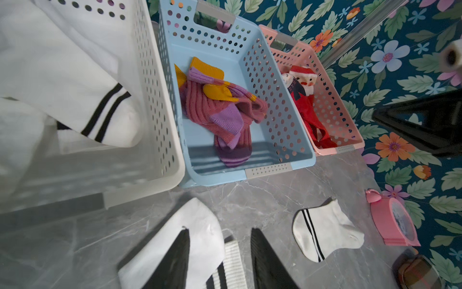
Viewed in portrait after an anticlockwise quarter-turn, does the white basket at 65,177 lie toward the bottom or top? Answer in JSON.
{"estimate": "bottom"}
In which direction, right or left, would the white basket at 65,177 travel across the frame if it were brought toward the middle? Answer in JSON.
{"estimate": "right"}
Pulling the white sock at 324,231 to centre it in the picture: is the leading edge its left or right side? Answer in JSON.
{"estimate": "left"}
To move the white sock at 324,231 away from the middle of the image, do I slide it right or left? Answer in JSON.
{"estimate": "right"}
